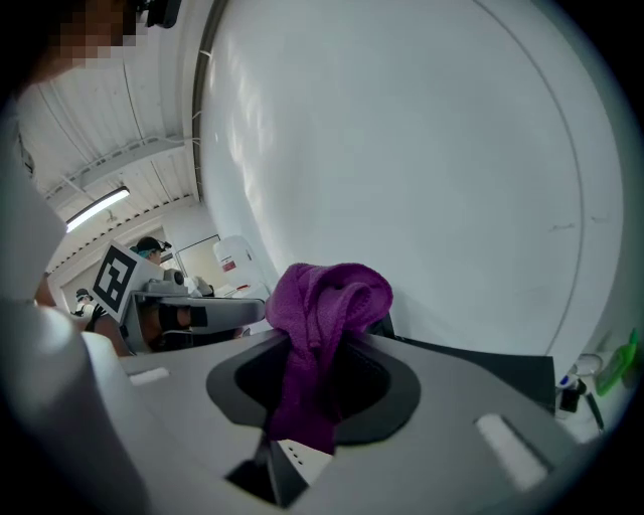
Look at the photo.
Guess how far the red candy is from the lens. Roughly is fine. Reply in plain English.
I'd need a view that shows the red candy, and this one doesn't.
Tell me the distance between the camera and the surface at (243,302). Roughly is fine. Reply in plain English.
Judging by eye, the surface at (243,302) is 0.14 m from the camera.
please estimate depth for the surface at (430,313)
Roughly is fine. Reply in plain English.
The surface at (430,313) has a depth from the camera of 0.30 m.
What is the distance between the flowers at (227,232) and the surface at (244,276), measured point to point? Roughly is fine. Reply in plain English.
I can't spot any flowers.
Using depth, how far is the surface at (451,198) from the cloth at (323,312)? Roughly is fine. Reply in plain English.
The distance of the surface at (451,198) from the cloth at (323,312) is about 0.26 m.
